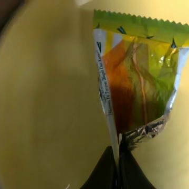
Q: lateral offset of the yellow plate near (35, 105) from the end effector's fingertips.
left: 5.1 centimeters

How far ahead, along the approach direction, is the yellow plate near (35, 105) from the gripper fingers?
2.6 centimeters

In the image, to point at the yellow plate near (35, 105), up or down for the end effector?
up

